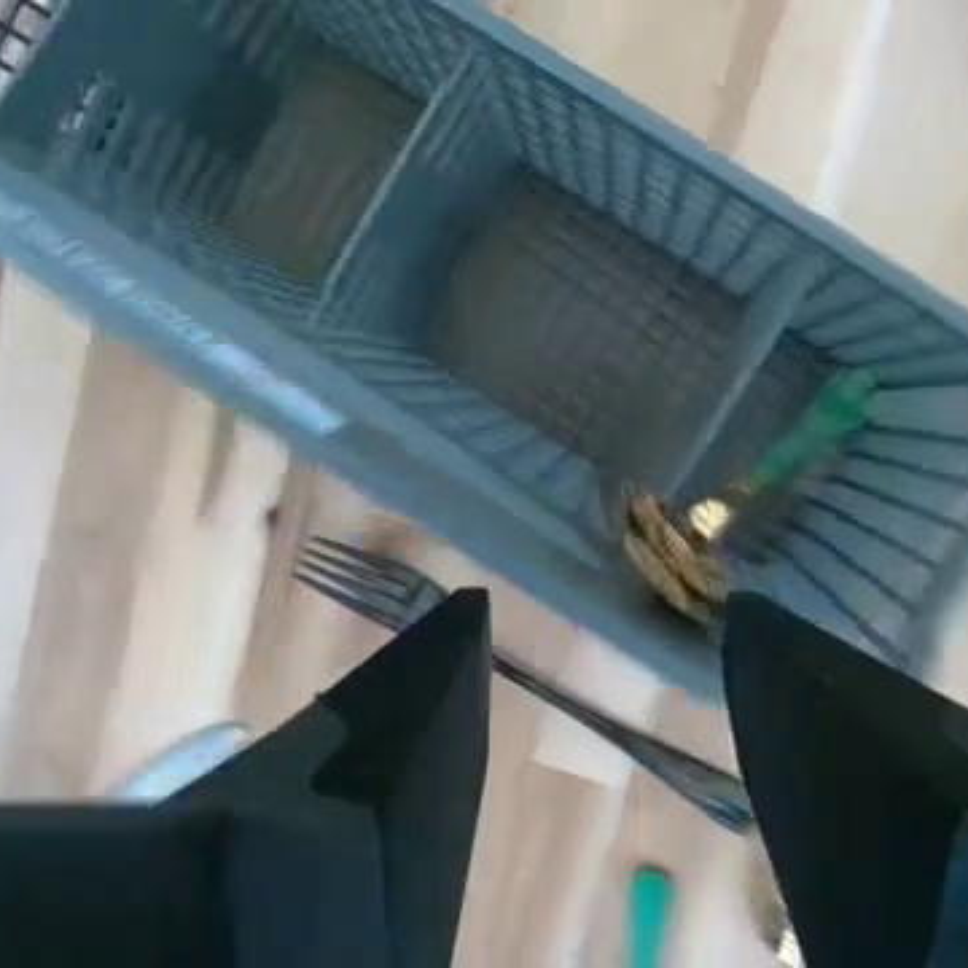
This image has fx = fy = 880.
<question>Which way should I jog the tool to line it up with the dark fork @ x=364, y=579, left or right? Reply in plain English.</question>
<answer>To center on the dark fork @ x=364, y=579, the arm must translate left.</answer>
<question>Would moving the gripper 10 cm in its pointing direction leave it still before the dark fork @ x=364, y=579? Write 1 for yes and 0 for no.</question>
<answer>1</answer>
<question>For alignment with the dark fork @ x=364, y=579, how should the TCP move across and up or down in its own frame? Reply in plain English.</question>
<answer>To center the dark fork @ x=364, y=579 on the tool axis, the gripper moves 7.9 cm left and 10.6 cm down.</answer>
